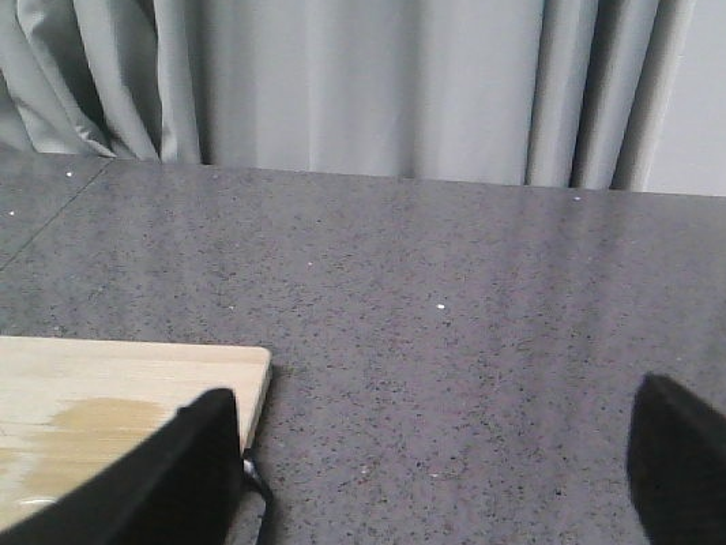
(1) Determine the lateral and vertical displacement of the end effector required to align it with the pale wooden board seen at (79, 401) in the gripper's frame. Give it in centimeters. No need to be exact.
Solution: left: 19 centimeters, then down: 14 centimeters
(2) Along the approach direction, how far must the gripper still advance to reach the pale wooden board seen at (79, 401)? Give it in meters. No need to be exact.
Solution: approx. 0.22 meters
